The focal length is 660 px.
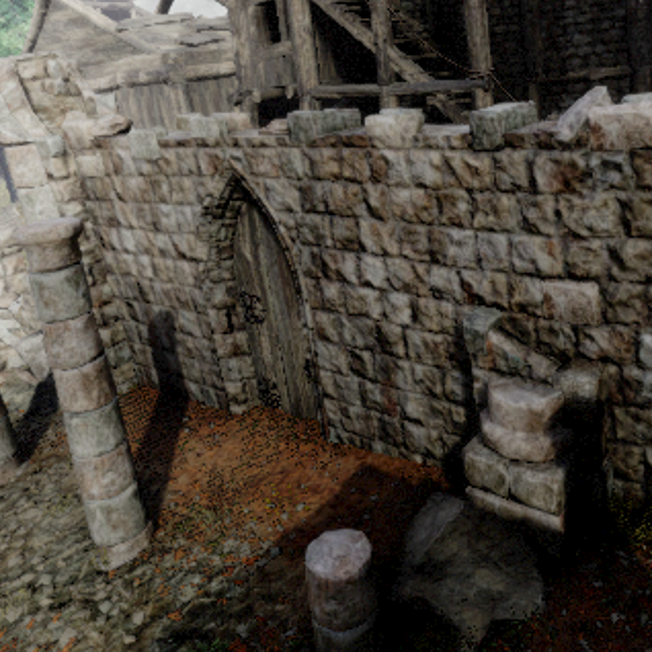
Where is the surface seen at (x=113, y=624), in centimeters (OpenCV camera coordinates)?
(-199, 289, 742)

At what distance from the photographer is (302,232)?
8.24 meters

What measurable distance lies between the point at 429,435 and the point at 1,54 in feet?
106

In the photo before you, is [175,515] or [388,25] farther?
[388,25]

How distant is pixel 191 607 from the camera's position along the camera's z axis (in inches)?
286

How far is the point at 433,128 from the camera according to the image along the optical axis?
694cm

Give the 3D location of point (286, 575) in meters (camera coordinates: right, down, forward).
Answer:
(-0.33, 2.49, 7.23)

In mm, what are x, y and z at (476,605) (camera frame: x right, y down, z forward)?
(1367, 2441, 5946)

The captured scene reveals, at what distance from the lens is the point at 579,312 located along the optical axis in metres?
5.91

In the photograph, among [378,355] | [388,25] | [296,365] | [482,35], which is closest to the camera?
[378,355]

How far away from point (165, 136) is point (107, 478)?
465cm

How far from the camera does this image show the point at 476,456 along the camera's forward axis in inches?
252

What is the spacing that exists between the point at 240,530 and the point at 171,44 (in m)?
16.7

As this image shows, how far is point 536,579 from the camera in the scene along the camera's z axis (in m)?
6.02

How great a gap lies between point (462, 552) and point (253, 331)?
4898 millimetres

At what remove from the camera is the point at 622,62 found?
39.8 feet

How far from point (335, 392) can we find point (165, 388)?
13.9 feet

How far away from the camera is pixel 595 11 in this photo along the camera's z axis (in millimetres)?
12175

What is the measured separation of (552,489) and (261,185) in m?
5.06

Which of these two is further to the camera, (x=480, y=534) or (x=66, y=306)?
(x=66, y=306)

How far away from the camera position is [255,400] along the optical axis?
10.7m

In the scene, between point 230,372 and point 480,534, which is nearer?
point 480,534

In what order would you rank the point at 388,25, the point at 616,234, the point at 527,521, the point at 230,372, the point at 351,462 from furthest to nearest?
the point at 388,25, the point at 230,372, the point at 351,462, the point at 527,521, the point at 616,234
